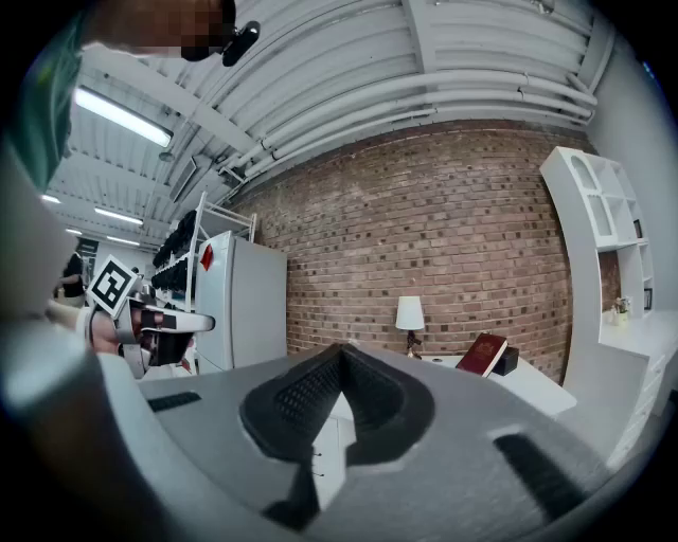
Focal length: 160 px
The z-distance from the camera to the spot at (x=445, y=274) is 87.5 cm.
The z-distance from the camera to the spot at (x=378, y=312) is 101.6 cm.
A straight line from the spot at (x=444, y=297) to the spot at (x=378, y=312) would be 42.5 cm long.
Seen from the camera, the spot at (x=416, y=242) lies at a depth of 97.3 cm.
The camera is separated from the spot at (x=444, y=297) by 85.9 cm.
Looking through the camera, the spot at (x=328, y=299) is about 118.6 cm away.
